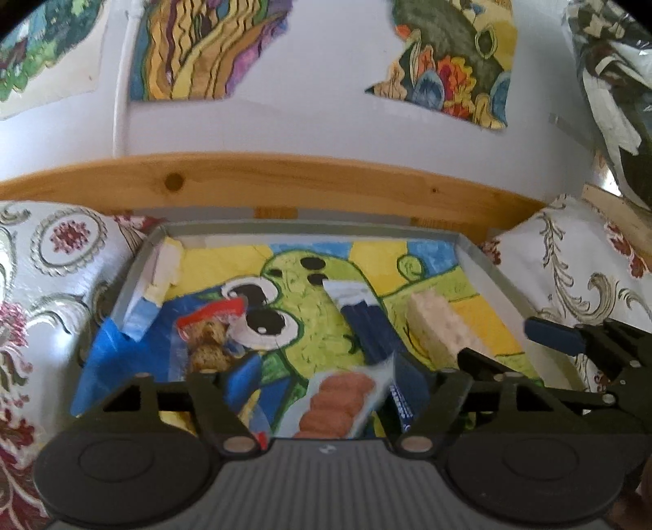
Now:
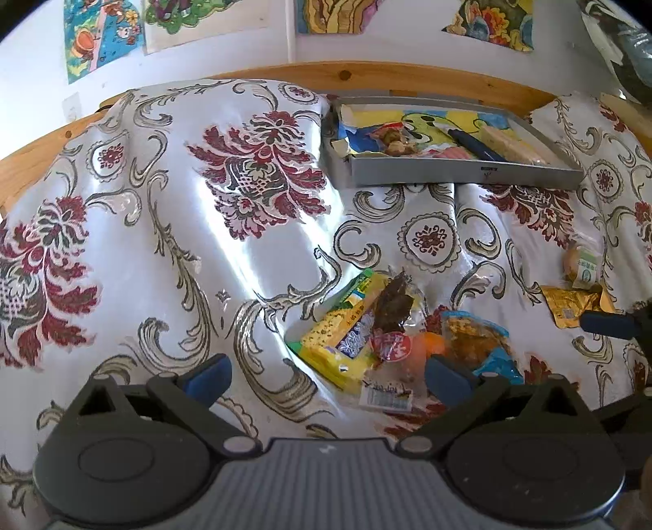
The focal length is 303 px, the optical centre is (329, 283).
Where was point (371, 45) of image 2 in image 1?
[241, 118]
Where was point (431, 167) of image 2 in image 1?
hidden
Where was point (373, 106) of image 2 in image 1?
[219, 239]
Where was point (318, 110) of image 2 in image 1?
[86, 284]
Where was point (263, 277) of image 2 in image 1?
out of view
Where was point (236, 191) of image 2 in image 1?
out of view
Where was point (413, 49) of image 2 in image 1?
[312, 124]
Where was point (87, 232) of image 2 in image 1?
out of view
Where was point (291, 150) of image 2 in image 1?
[7, 415]
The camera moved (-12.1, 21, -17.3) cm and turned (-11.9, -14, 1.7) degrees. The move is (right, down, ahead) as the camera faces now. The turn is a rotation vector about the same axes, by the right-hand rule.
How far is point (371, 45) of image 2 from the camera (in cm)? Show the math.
Match in image 1: (241, 118)
Lens distortion: too large to triangulate
Estimated depth ~ 44.7 cm
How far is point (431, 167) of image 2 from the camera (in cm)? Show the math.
Match in image 1: hidden, so can't triangulate
Estimated depth ~ 31.2 cm
